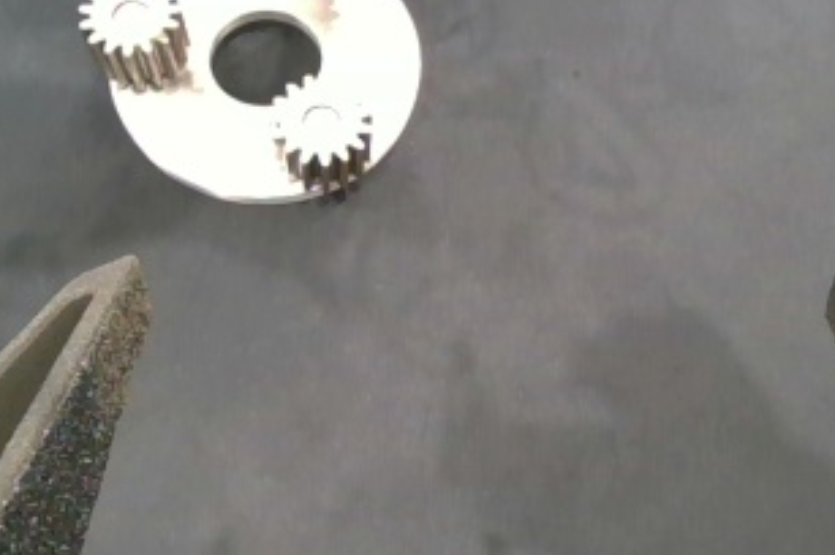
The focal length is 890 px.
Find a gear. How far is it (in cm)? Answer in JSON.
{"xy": [131, 14], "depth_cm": 36.7}
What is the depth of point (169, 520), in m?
0.339
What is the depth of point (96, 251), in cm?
36.8
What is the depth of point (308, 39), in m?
0.406
